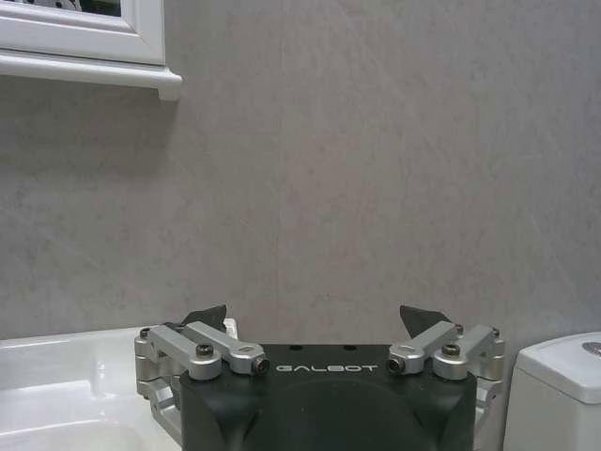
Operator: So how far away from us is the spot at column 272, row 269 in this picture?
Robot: About 65.2 cm
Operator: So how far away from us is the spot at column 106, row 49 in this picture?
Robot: About 42.2 cm
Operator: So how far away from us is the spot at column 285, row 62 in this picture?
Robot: About 59.3 cm
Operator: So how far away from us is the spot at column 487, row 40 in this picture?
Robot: About 70.5 cm
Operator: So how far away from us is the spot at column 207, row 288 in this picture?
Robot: About 62.1 cm
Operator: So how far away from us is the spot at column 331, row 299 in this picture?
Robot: About 69.8 cm
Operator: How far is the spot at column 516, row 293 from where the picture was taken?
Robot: About 83.5 cm
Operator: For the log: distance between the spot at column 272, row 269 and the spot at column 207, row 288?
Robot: About 11.8 cm
